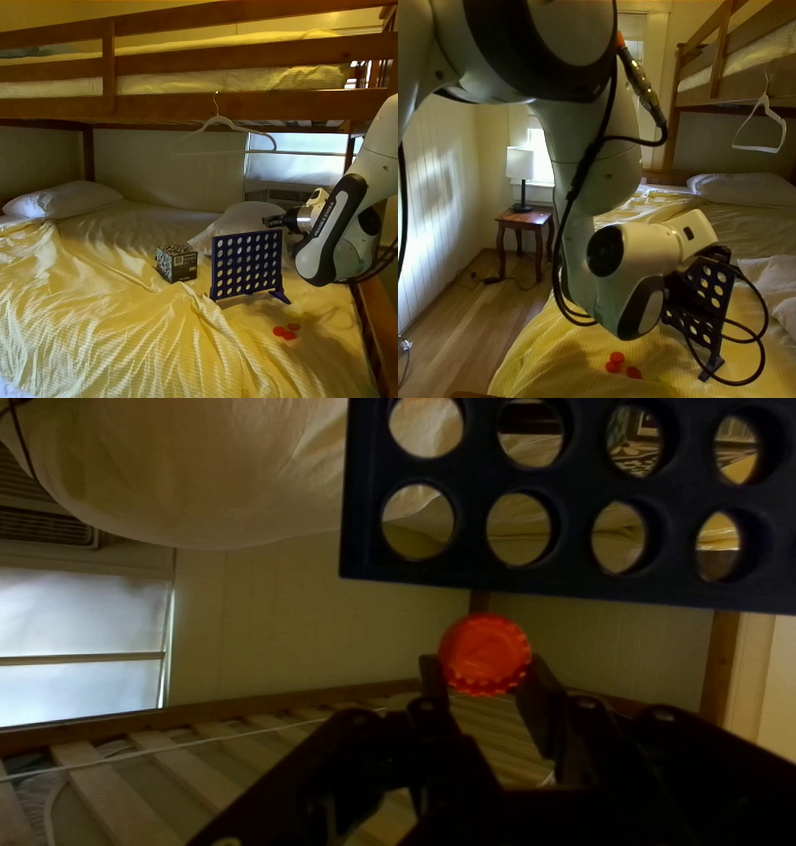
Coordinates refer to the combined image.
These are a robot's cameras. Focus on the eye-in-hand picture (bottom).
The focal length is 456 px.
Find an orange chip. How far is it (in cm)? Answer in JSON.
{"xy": [485, 651], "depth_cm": 16.0}
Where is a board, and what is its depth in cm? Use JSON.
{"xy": [577, 485], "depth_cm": 14.6}
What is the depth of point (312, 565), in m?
1.54
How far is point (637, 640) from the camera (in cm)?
162.3
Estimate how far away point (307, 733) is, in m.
1.25
